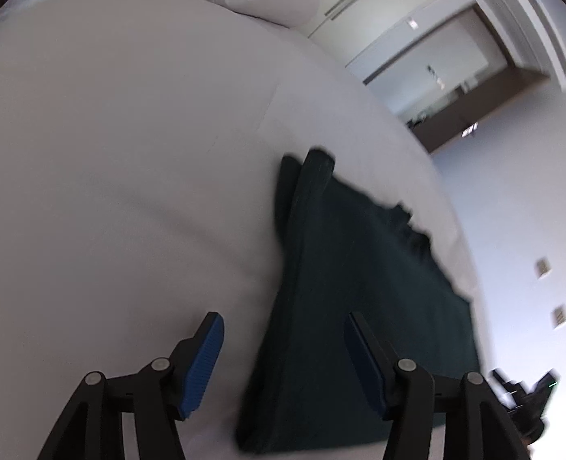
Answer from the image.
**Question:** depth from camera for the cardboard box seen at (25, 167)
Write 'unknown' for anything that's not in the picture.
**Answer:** unknown

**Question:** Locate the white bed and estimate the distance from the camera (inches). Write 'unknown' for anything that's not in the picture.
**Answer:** (121, 172), 5.3 inches

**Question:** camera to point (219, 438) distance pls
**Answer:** 3.6 inches

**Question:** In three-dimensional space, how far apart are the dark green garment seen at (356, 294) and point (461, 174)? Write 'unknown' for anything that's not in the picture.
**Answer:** 80.0 inches

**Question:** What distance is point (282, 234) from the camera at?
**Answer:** 7.4 inches

